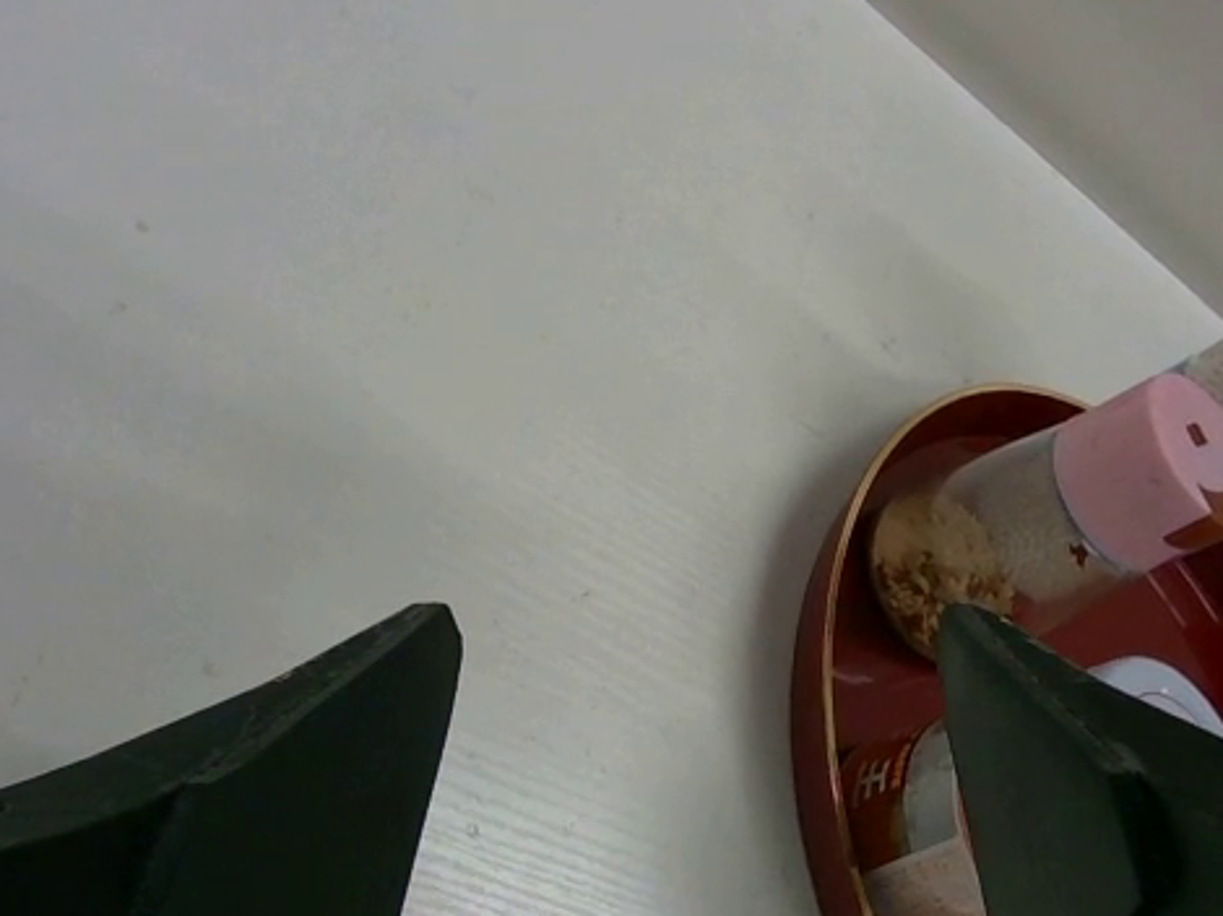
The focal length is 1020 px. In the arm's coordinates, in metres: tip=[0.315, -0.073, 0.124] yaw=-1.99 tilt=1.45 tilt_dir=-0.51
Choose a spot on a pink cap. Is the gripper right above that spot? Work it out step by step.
Pink cap: at (1156, 480)
Spot straight below the gripper: (409, 795)
Error right in the image ≈ 0.143 m
Error up in the image ≈ 0.078 m
Image right, in the arm's axes = (cos(yaw), sin(yaw)) = (cos(-1.99), sin(-1.99)) = (-0.407, -0.913)
Image up, in the arm's axes = (-sin(yaw), cos(yaw)) = (0.913, -0.407)
Move = error right × image right + error up × image up = 0.143 × (-0.407, -0.913) + 0.078 × (0.913, -0.407) = (0.013, -0.162) m
New position = tip + move = (0.315, -0.073) + (0.013, -0.162) = (0.328, -0.235) m
Length of the move = √(0.013² + (-0.162)²) = 0.163 m
Lined up (within 0.02 m)? 0.163 ≥ 0.02, so no
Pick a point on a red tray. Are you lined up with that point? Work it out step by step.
Red tray: at (1203, 615)
Spot straight below the gripper: (409, 795)
Error right in the image ≈ 0.342 m
Error up in the image ≈ 0.129 m
Image right, in the arm's axes = (cos(yaw), sin(yaw)) = (cos(-1.99), sin(-1.99)) = (-0.407, -0.913)
Image up, in the arm's axes = (-sin(yaw), cos(yaw)) = (0.913, -0.407)
Move = error right × image right + error up × image up = 0.342 × (-0.407, -0.913) + 0.129 × (0.913, -0.407) = (-0.021, -0.365) m
New position = tip + move = (0.315, -0.073) + (-0.021, -0.365) = (0.294, -0.438) m
Length of the move = √((-0.021)² + (-0.365)²) = 0.366 m
Lined up (within 0.02 m)? 0.366 ≥ 0.02, so no
